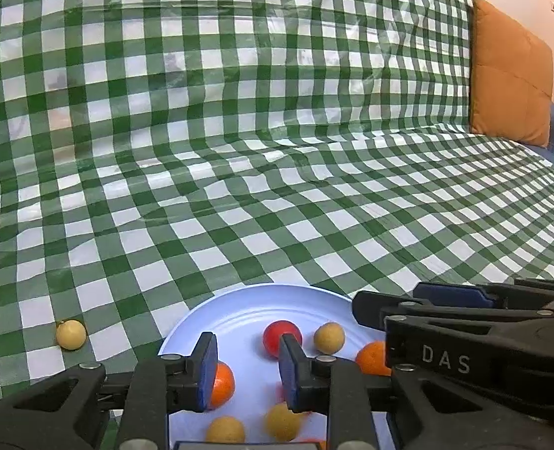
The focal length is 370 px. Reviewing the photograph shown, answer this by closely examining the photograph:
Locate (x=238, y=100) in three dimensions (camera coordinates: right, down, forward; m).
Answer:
(-0.062, -0.212, 0.604)

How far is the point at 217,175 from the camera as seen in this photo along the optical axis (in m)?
0.511

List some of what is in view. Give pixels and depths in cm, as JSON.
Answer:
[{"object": "light blue plate", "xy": [240, 313], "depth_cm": 31.4}, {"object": "orange cushion", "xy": [508, 74], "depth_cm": 91.9}, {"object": "blurred yellow fruit", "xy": [283, 421], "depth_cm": 22.7}, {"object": "checked cloth", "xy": [210, 144], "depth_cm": 60.1}]

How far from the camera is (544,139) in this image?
1084 millimetres

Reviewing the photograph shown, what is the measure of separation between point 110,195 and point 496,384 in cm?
46.5

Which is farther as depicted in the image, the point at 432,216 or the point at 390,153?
the point at 390,153

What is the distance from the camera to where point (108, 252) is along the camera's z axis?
364 millimetres

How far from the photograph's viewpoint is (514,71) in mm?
923

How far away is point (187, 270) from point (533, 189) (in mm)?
779

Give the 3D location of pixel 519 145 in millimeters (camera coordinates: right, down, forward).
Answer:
(757, -257, 956)

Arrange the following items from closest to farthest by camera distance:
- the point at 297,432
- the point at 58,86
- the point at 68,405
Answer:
the point at 68,405 → the point at 297,432 → the point at 58,86

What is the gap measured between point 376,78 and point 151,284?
0.639m

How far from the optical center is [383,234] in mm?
461

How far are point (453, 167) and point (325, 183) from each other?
33.7 cm

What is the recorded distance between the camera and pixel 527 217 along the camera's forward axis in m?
0.587

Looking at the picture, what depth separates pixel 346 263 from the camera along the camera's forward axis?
41.2cm

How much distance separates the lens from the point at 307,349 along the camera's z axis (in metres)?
0.295

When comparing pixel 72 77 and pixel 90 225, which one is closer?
pixel 90 225
